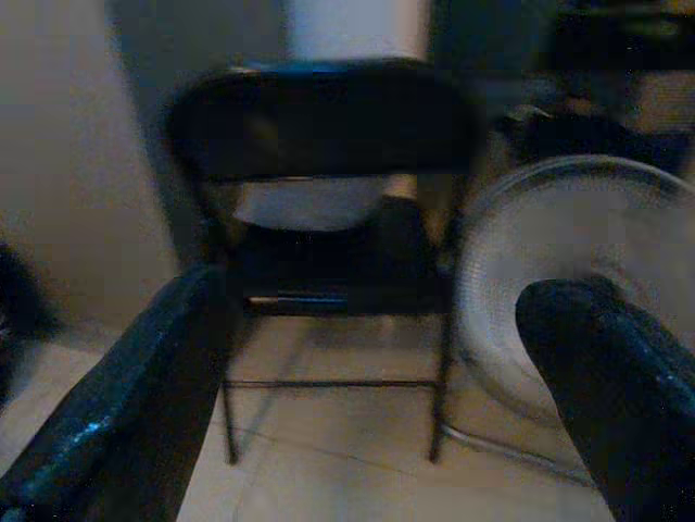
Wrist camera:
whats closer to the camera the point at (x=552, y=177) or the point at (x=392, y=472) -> point at (x=552, y=177)
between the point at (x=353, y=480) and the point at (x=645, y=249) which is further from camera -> point at (x=353, y=480)
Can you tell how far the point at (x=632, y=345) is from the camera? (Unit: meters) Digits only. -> 0.068
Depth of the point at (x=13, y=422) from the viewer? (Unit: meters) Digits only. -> 0.915
